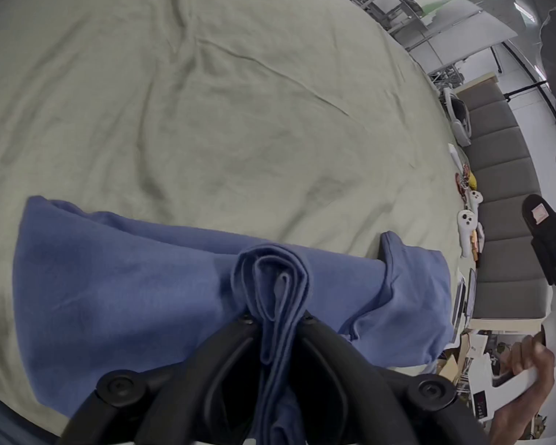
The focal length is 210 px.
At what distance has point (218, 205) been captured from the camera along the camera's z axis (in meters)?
0.12

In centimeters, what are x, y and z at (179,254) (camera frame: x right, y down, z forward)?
(-5.1, 1.7, 9.8)

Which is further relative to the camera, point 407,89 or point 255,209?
point 407,89

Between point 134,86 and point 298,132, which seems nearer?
point 134,86

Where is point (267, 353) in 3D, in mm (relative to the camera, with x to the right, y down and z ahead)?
(-5, 63, 86)

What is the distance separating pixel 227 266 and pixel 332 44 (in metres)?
0.34

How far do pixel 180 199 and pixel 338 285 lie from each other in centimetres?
11.8

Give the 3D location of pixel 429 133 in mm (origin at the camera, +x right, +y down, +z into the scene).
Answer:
(375, -218, 392)

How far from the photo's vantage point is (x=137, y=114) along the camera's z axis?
9.9 cm

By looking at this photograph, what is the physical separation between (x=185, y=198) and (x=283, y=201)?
6.6cm

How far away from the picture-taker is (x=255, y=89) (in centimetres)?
14.7

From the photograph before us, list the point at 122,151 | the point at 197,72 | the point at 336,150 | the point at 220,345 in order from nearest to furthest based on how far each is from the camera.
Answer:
1. the point at 220,345
2. the point at 122,151
3. the point at 197,72
4. the point at 336,150

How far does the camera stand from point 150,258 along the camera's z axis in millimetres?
90

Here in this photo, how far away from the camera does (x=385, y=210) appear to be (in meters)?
0.21

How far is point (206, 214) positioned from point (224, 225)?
0.042 feet

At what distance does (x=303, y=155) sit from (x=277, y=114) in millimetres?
41

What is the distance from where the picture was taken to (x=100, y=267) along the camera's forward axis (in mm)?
75

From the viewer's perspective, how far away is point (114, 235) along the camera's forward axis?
0.277 ft

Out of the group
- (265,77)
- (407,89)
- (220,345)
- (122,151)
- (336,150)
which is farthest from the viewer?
(407,89)

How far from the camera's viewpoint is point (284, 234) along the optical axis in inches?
5.59

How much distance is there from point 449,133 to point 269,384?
2.979 ft

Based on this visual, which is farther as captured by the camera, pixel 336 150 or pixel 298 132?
pixel 336 150

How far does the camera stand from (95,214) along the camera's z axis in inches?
3.23
